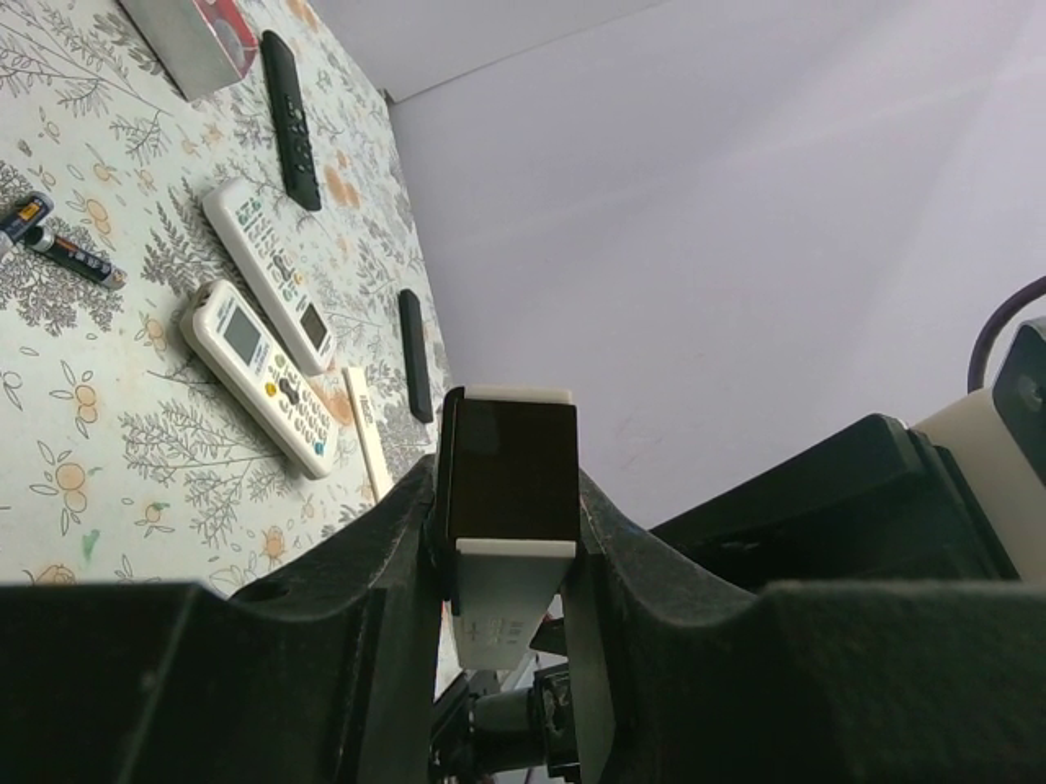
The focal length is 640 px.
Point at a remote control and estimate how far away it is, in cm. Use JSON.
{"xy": [223, 330], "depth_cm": 33.3}
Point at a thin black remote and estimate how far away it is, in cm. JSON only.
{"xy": [281, 72], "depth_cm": 52.7}
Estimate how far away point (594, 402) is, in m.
0.83
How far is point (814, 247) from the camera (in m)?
0.79
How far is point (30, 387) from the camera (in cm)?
24.1
